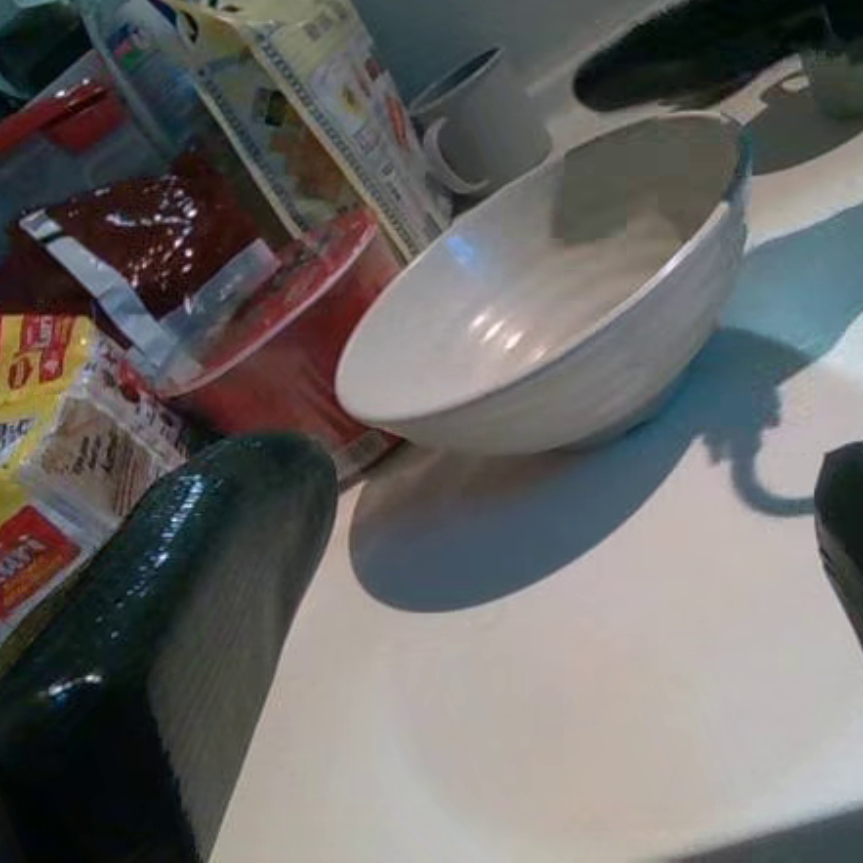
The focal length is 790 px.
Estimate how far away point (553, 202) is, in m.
0.34
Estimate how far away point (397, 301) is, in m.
0.34
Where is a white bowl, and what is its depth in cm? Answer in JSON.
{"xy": [543, 327], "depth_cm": 33.8}
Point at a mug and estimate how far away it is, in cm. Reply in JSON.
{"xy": [483, 125], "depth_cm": 56.4}
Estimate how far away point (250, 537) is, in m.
0.08
